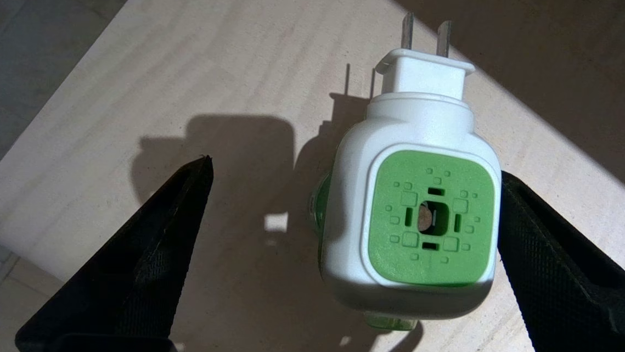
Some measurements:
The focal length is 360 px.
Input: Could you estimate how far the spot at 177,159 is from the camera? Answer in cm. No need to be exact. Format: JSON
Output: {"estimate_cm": 17}
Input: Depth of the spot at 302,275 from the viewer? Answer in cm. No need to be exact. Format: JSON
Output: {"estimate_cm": 18}
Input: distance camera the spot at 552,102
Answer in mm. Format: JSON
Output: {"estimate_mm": 207}
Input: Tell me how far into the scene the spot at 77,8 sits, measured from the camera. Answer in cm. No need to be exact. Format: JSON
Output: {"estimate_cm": 92}
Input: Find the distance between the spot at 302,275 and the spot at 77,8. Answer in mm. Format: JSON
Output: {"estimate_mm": 1060}
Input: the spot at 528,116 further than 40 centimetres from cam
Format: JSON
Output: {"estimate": false}
